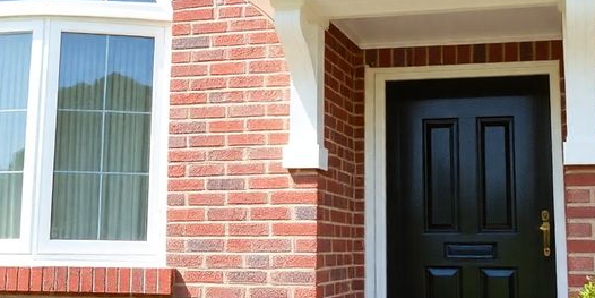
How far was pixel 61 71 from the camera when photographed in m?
5.16

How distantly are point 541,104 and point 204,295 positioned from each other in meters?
2.58

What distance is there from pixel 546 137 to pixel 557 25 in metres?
0.75

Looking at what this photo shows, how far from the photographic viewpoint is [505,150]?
5440mm

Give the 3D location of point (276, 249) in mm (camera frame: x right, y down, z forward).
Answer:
(-124, 595, 4677)

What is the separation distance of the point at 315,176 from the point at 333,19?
103 centimetres

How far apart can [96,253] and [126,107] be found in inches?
37.5

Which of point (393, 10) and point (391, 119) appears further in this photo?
point (391, 119)

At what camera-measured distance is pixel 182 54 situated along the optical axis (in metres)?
5.03

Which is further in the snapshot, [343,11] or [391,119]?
[391,119]

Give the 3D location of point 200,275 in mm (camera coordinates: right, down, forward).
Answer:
(-586, 767, 4788)

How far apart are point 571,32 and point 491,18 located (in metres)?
0.70

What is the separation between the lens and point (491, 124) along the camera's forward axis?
18.0 ft

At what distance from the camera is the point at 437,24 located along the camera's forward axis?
5116mm

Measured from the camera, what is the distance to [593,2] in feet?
13.8

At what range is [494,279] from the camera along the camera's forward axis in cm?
534

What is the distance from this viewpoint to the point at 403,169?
560cm

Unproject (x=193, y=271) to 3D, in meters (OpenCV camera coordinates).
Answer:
(-0.63, 0.74, 4.80)

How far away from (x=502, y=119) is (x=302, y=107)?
1560 millimetres

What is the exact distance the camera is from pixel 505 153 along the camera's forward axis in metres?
5.44
